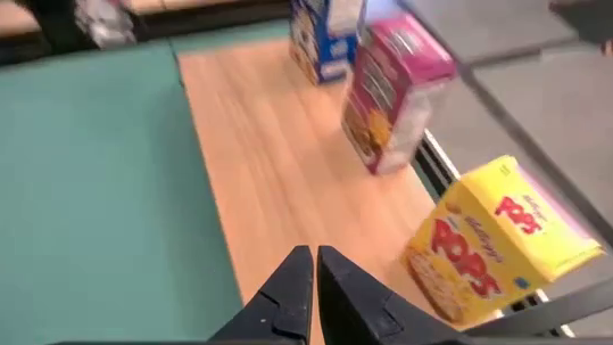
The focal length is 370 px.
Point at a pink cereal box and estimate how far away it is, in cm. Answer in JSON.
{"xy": [405, 70], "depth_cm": 26.1}
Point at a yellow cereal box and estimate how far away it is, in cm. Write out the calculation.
Location: (498, 240)
Edge pixels: (461, 178), (524, 295)
Span in pixels = sqrt((524 - 461)^2 + (295 - 178)^2) = 133 px
Physical span ≈ 7.1 cm
Distance = focal length * physical span / span in pixels = 370 * 7.1 / 133 = 19.8 cm
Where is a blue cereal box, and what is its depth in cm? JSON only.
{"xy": [324, 18], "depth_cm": 35.0}
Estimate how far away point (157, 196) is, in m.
0.386
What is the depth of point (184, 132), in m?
0.433
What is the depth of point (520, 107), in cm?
167.6
